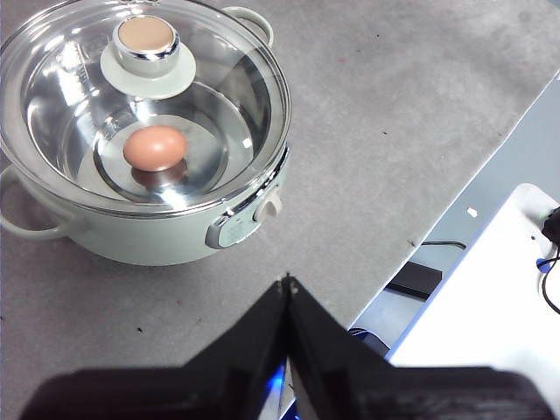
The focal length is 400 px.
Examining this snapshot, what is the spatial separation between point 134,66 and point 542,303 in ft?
1.669

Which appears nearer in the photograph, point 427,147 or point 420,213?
point 420,213

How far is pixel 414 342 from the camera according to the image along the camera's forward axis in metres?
0.434

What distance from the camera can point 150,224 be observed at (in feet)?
0.994

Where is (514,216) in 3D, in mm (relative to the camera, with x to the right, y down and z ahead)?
(300, 8, 525)

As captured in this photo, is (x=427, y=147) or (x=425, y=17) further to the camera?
(x=425, y=17)

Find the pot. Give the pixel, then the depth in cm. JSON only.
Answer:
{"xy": [150, 220], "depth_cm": 29.8}

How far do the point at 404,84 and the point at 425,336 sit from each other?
366 mm

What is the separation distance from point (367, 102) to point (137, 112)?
31.2 cm

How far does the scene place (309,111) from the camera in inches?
21.44

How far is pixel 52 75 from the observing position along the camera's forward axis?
346mm

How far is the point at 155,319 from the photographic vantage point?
15.57 inches

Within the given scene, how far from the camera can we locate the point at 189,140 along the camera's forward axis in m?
0.461

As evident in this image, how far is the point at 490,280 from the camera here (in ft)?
1.576

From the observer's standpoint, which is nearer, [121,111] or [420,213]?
[121,111]

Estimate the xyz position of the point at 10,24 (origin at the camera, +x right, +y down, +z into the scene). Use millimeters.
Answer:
(-359, -243, 513)

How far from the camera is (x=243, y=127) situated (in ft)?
1.471

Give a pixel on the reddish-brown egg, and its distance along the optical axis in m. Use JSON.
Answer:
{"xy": [155, 147], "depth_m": 0.396}

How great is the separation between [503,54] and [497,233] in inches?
13.62
